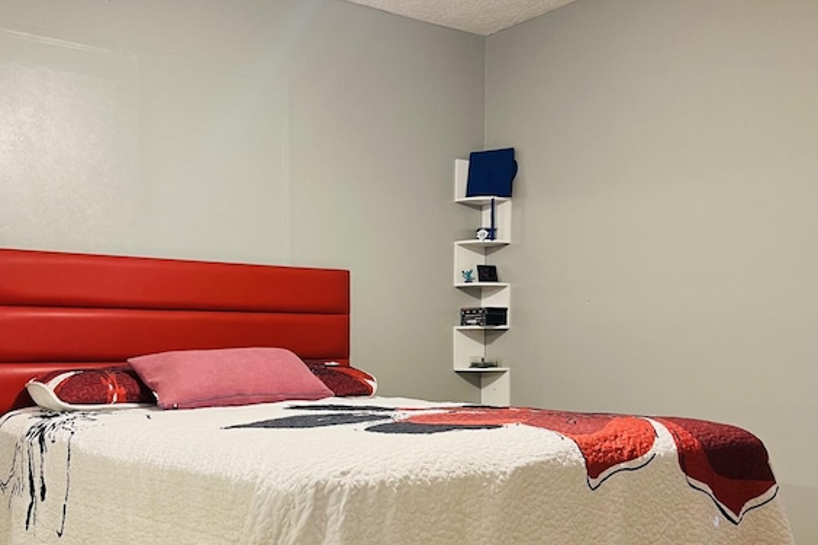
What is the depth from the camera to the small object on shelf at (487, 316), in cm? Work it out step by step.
Opposite edges: (459, 317), (508, 317)
Real span across the view ~ 24.8 cm
Apparent span = 508 - 459 = 49 px
Focal length ~ 920 px
Depth = focal length * real span / apparent span = 920 * 24.8 / 49 = 465.6 cm
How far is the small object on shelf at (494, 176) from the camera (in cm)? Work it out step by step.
Opposite edges: (467, 171), (517, 171)
Real span across the view ~ 25.7 cm
Apparent span = 517 - 467 = 50 px
Depth = focal length * real span / apparent span = 920 * 25.7 / 50 = 472.9 cm
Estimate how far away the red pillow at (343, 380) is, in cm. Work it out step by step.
Opposite edges: (314, 373), (376, 381)
Real span across the view ~ 24.8 cm
Apparent span = sqrt((376 - 314)**2 + (381 - 373)**2) = 63 px
Depth = focal length * real span / apparent span = 920 * 24.8 / 63 = 362.2 cm
